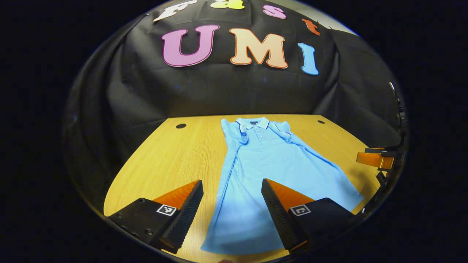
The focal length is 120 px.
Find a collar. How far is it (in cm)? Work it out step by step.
Pixel: (262, 121)
Edges: (238, 123), (268, 122)
Span in the image = √((268 - 238)² + (123 - 122)²) = 30 px
Real span ≈ 14.1 cm
Distance from the camera = focal length · real span / span in the image = 120 · 14.1 / 30 = 56.4 cm
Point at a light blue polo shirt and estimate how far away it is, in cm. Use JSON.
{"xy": [268, 154], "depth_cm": 32.5}
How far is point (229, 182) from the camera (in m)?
0.24
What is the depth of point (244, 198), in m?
0.20
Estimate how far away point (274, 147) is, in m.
0.35
